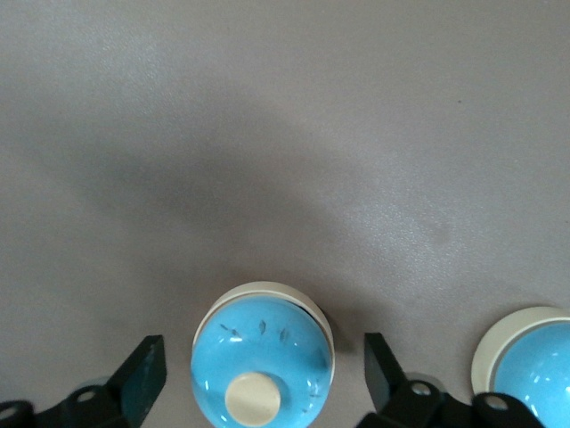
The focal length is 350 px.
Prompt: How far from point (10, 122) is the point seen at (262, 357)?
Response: approximately 0.159 m

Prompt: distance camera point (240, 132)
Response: approximately 0.156 m

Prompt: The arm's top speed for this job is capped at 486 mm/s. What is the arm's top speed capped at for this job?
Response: The arm's top speed is capped at 486 mm/s.

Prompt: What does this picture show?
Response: Two round blue objects with cream rims, one with a cream knob in view and the other cut off at the right edge, sit on a plain grey surface, with black gripper fingers at the bottom of the view.

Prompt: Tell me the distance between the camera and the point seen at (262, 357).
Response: approximately 0.124 m

